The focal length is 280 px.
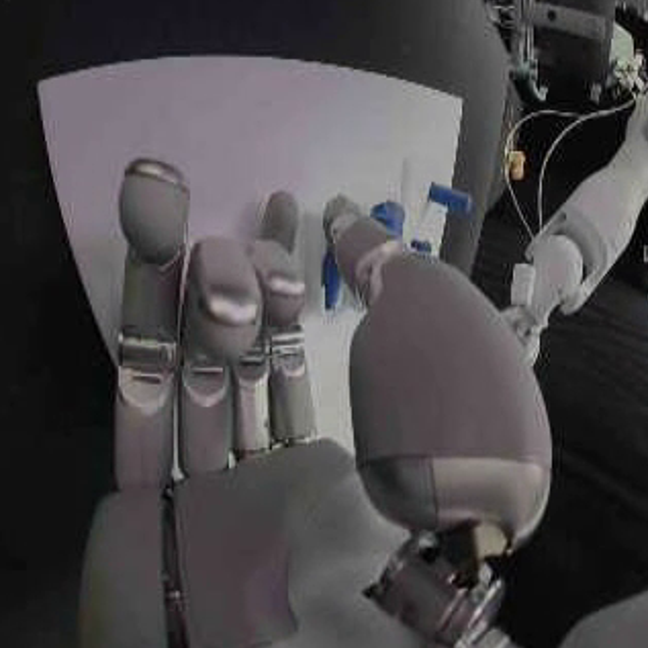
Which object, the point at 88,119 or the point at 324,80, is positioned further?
the point at 324,80

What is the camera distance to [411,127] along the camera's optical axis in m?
0.205

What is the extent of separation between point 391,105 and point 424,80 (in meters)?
0.067

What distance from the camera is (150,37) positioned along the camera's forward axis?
0.200 ft

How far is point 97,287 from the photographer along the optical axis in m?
0.082

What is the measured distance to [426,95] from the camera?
20.7cm

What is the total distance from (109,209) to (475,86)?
17.87 inches

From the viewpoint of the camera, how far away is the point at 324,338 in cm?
21.3

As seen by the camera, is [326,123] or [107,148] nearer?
[107,148]

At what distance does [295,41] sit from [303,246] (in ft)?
0.299

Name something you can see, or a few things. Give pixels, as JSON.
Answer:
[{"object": "thin peg", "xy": [332, 279]}]

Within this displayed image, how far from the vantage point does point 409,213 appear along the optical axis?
9.62 inches

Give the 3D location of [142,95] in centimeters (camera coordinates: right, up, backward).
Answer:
(-6.3, 6.2, -6.8)

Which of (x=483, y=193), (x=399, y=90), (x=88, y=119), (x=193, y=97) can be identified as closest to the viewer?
(x=88, y=119)

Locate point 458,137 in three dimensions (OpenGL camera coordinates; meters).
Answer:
(0.185, 0.195, -0.309)

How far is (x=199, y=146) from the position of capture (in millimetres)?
92

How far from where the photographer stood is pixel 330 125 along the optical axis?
14.0cm
